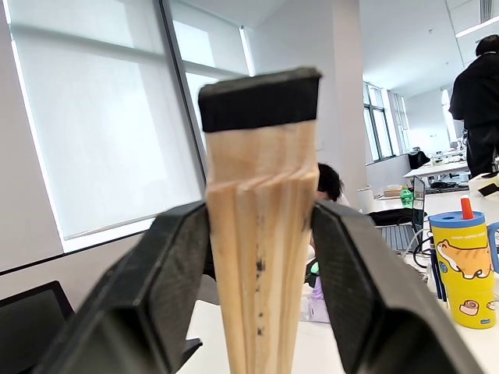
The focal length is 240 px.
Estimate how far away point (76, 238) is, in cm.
153.4
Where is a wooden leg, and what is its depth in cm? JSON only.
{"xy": [262, 256], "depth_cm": 9.8}
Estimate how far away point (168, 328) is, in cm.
6.4
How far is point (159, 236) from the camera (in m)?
0.069
